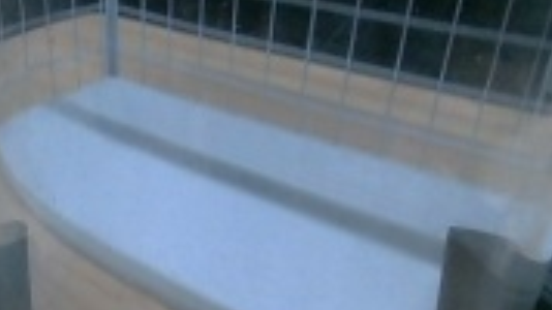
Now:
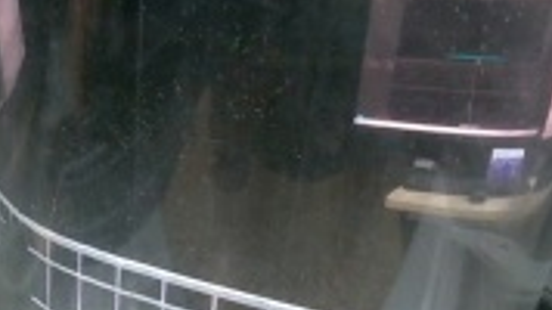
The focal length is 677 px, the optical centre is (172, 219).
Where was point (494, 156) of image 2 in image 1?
moved
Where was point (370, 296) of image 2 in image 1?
moved
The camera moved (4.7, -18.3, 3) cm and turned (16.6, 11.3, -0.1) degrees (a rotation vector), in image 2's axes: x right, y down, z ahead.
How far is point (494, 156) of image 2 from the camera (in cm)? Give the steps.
In image 1: it moved, so can't triangulate
Depth: about 5.2 cm
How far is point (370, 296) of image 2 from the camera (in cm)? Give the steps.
In image 1: it moved, so can't triangulate
Depth: about 5.7 cm
